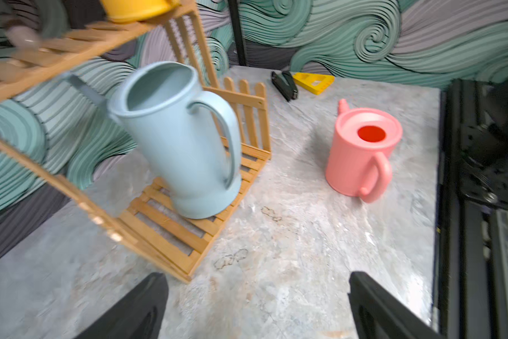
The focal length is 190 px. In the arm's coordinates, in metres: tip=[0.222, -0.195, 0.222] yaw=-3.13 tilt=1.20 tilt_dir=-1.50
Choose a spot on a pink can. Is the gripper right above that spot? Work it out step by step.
Pink can: at (362, 156)
Spot straight below the gripper: (282, 327)
Offset right in the picture ≈ 0.144 m
Offset up in the picture ≈ 0.185 m
Picture right, in the arm's axes = (cos(yaw), sin(yaw)) = (cos(-3.13), sin(-3.13)) = (-1.000, -0.012)
Picture up, in the arm's axes = (-sin(yaw), cos(yaw)) = (0.012, -1.000)
Move = offset right × picture right + offset up × picture up = 0.144 × (-1.000, -0.012) + 0.185 × (0.012, -1.000) = (-0.142, -0.187) m
Target = tip + move = (0.222, -0.195) + (-0.142, -0.187) = (0.080, -0.382) m
Distance to move = √((-0.142)² + (-0.187)²) = 0.235 m
Lined up (within 0.02 m)? 0.235 ≥ 0.02, so no
